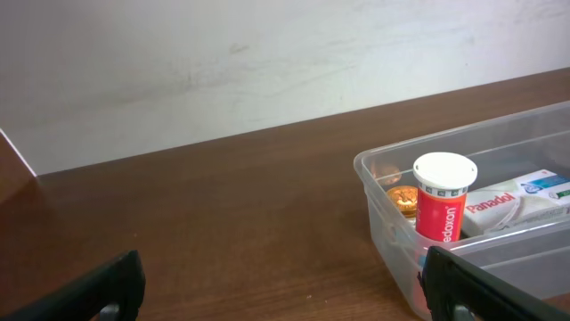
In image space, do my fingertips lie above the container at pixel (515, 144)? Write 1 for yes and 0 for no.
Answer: 0
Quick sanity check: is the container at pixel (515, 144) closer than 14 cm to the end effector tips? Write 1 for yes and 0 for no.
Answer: 0
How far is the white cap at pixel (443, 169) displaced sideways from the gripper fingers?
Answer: right 9.6 cm
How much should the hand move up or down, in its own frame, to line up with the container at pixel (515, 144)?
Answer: down 4.4 cm
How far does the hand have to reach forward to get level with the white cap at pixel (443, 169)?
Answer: 8.4 cm
